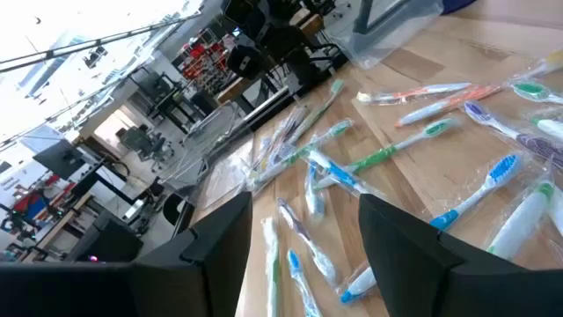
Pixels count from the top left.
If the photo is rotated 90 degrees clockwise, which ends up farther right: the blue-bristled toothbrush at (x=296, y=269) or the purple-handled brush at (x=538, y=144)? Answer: The purple-handled brush.
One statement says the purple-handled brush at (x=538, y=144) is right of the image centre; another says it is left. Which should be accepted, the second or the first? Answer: The first.
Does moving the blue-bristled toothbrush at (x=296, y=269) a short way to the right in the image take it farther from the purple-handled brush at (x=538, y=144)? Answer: No.
